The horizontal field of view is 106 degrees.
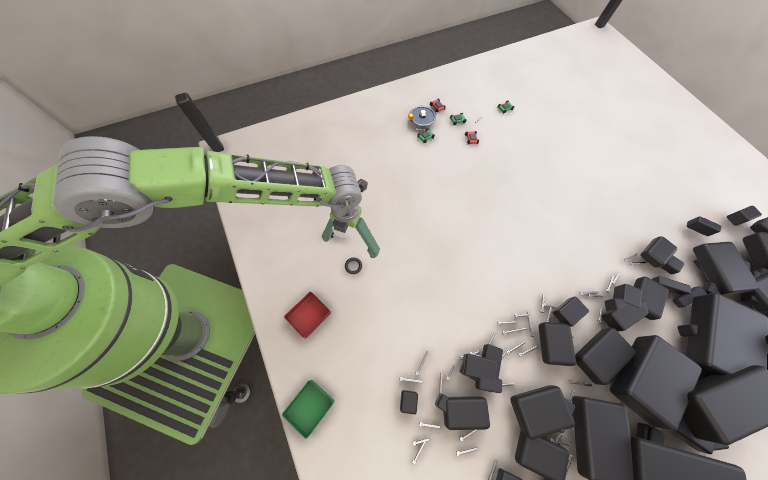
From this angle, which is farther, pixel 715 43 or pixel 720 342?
pixel 715 43

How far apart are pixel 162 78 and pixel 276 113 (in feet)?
2.69

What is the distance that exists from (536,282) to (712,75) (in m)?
2.63

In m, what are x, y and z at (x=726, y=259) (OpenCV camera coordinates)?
(1.319, 0.075, 1.128)

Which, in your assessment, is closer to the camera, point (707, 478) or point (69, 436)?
point (707, 478)

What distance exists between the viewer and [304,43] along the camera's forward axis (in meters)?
2.42

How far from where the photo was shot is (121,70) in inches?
80.24

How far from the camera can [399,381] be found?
1008 millimetres

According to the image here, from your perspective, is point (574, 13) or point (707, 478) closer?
point (707, 478)

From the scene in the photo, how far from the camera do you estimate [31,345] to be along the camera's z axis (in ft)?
2.15

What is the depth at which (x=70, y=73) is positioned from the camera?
6.338 ft

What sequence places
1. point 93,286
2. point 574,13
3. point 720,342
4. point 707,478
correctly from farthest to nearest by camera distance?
point 574,13, point 720,342, point 707,478, point 93,286

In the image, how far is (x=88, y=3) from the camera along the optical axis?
1700 millimetres

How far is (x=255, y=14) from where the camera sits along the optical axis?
6.899 ft

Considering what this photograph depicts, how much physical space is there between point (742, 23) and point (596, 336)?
2.71 metres

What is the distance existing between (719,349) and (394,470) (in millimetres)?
1119

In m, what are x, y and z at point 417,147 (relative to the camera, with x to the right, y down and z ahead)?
(0.160, -0.443, 1.403)

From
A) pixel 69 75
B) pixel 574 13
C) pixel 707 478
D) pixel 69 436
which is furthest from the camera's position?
pixel 574 13

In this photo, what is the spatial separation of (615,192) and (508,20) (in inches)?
102.40

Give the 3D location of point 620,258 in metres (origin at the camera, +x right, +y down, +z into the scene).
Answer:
(0.980, 0.077, 1.213)

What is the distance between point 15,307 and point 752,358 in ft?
6.50

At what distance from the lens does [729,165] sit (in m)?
1.42

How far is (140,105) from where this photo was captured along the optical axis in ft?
7.48
